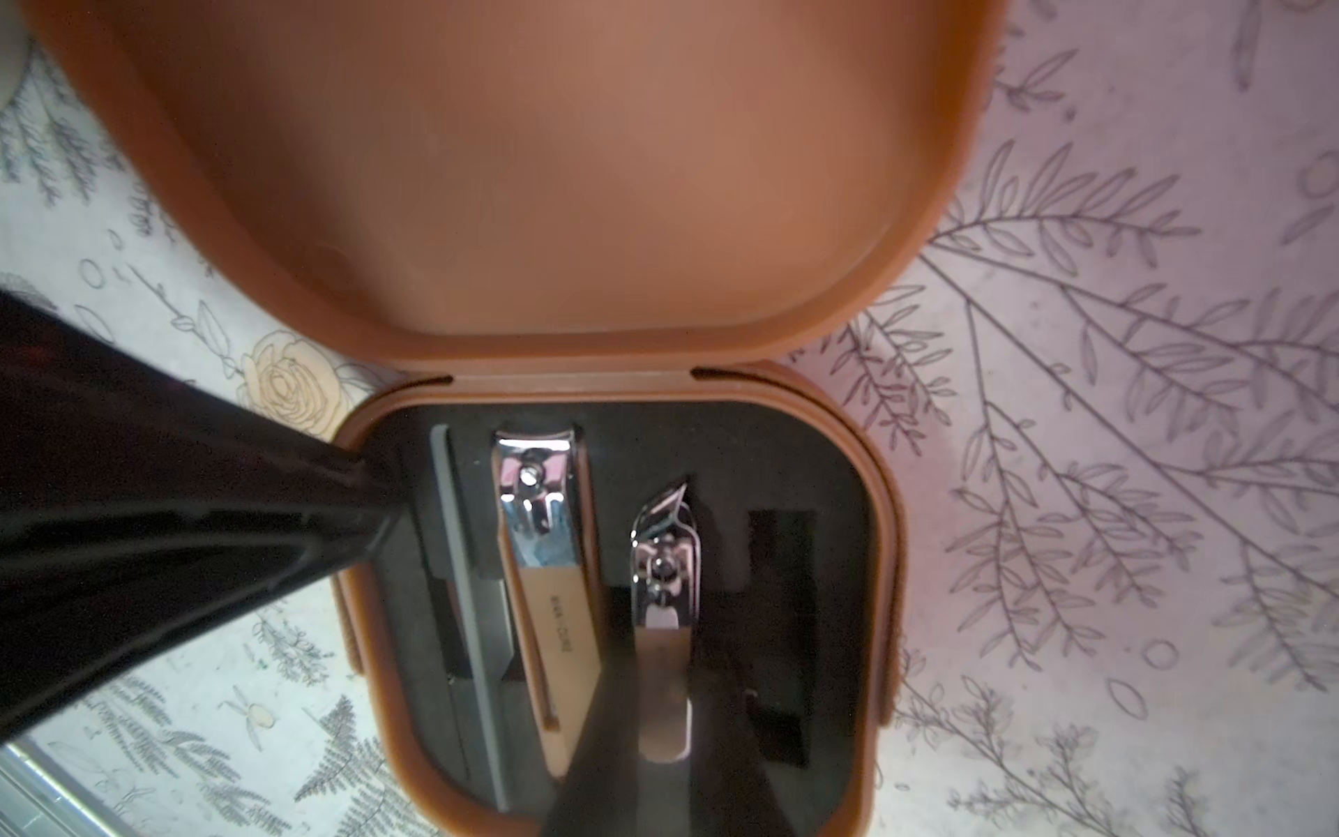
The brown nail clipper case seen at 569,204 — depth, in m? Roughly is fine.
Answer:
0.07 meters
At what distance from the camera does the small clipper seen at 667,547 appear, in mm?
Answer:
87 millimeters
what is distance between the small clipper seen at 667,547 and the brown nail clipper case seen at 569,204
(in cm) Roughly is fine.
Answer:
6 centimeters
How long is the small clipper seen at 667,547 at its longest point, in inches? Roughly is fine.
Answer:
2 inches
